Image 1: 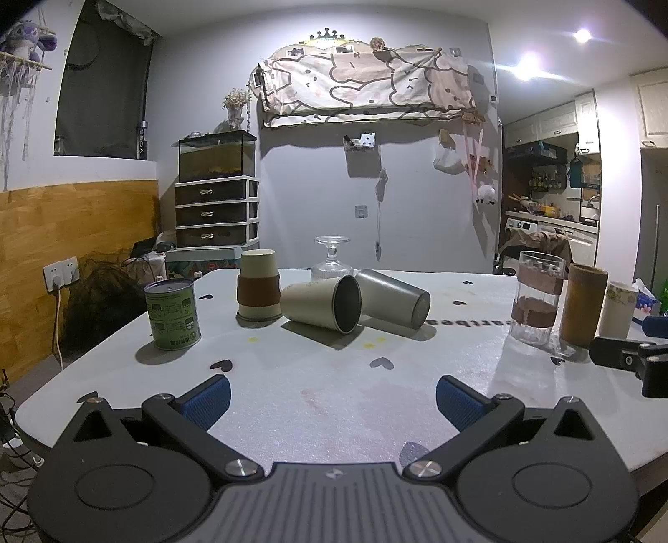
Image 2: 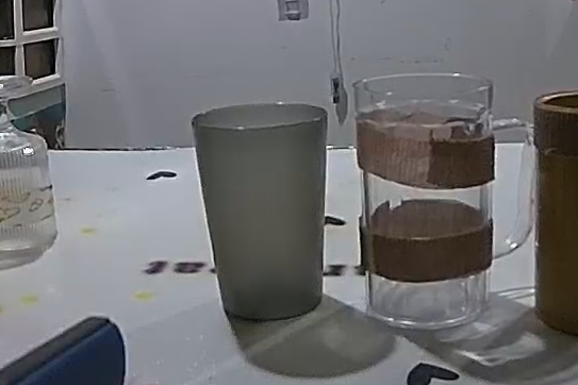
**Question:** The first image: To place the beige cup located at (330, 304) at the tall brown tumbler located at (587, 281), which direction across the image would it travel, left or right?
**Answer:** Right

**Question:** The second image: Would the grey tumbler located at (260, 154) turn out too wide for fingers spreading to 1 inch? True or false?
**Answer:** True

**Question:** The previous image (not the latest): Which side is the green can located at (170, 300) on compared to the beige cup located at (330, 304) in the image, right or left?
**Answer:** Left

